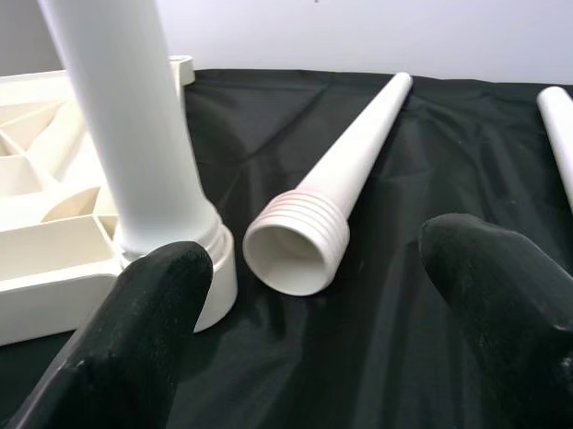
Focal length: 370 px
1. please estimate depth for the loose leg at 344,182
Approx. 251 mm.
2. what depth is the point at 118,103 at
Approx. 134 mm.
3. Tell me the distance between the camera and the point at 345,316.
Approx. 186 mm.
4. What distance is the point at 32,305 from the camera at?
Approx. 165 mm.
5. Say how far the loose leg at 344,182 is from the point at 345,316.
Approx. 98 mm.
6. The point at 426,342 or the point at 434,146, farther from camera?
The point at 434,146.
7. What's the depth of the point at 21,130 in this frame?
Approx. 349 mm.
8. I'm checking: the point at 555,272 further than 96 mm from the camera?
No.
